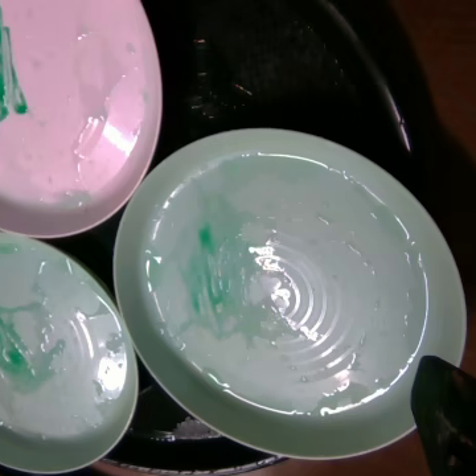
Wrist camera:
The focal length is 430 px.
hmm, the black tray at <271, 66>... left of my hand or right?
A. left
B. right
B. right
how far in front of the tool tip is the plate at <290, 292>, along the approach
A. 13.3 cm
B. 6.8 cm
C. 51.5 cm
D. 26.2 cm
A. 13.3 cm
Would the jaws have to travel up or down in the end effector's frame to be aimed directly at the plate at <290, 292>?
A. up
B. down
B. down
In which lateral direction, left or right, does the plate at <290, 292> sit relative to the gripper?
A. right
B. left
A. right
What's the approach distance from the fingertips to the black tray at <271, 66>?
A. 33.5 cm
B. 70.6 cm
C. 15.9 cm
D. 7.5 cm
C. 15.9 cm
